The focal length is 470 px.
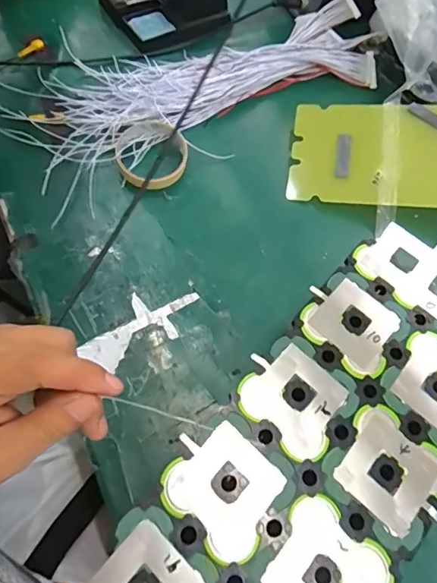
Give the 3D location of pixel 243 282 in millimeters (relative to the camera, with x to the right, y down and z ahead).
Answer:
(27, -13, 502)

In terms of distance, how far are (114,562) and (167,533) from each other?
0.031 meters

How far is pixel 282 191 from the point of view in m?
0.551

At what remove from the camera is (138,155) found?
55.9 centimetres

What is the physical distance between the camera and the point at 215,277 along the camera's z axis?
1.649ft

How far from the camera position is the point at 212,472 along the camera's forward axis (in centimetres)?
29.6

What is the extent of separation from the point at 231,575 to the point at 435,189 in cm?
42.8

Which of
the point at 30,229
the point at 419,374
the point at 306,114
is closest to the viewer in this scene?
the point at 419,374

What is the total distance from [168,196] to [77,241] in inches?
4.48

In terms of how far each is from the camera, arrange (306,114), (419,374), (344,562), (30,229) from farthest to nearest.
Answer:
1. (306,114)
2. (30,229)
3. (419,374)
4. (344,562)

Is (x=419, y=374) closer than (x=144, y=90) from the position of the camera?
Yes

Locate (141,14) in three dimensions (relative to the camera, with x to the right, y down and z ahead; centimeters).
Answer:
(-11.2, -40.7, 65.2)

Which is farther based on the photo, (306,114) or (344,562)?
(306,114)

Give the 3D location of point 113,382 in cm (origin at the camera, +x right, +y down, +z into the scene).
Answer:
(-5.7, 4.8, 26.6)

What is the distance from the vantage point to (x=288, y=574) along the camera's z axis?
27.7 cm

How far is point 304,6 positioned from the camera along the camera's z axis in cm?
65.5

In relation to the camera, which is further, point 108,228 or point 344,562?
point 108,228

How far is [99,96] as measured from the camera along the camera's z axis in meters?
0.580

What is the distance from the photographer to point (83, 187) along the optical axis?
53.3 cm

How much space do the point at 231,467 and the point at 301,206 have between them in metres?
0.336

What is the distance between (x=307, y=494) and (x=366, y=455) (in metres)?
0.044

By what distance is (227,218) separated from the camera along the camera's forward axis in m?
0.537

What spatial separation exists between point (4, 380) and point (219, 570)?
155mm
